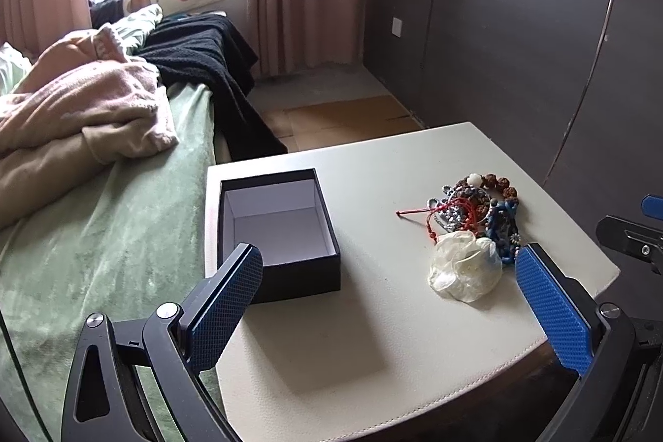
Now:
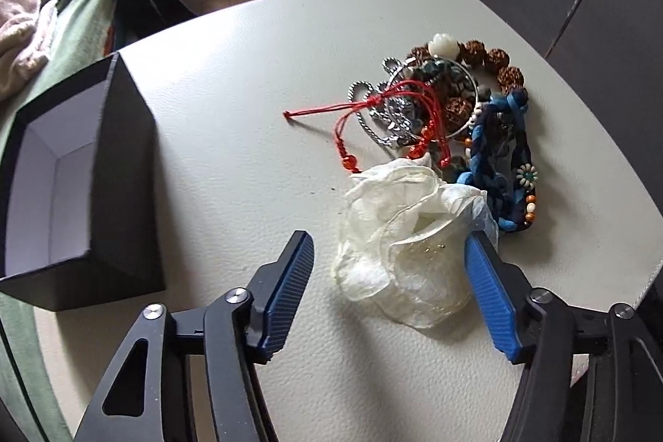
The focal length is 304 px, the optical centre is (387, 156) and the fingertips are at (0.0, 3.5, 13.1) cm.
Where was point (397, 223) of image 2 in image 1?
[459, 254]
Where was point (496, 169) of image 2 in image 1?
[500, 237]
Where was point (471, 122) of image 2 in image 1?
[488, 215]
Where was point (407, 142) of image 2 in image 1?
[459, 226]
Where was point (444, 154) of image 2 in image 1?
[476, 230]
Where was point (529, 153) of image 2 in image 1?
[517, 229]
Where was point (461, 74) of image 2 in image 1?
[483, 194]
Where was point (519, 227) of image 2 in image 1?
[512, 260]
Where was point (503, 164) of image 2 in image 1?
[504, 235]
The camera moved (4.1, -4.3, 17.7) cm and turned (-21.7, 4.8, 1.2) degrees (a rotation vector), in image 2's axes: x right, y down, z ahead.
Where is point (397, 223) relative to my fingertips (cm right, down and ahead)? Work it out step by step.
Match in image 1: (459, 254)
Lens distortion: too large to triangulate
Estimated depth ≈ 11.7 cm
Right of the camera = (x − centre x) × depth / focal length = (397 − 387) × 11.7 / 304 = 0.4 cm
Down from the camera = (y − centre y) × depth / focal length = (223 − 156) × 11.7 / 304 = 2.6 cm
From the fingertips = (right, down, depth) − fingertips = (0.4, 2.6, 11.7) − (0.0, 3.5, 13.1) = (0.4, -0.9, -1.4) cm
Would the fingertips close on that exact spot? maybe
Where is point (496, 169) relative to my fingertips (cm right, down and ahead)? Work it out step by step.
Match in image 1: (500, 237)
Lens distortion: too large to triangulate
Estimated depth ≈ 14.4 cm
Right of the camera ≈ 5.4 cm
Down from the camera ≈ 0.6 cm
From the fingertips = (right, down, depth) − fingertips = (5.4, 0.6, 14.4) − (0.0, 3.5, 13.1) = (5.4, -2.9, 1.3) cm
Would the fingertips close on that exact spot? no
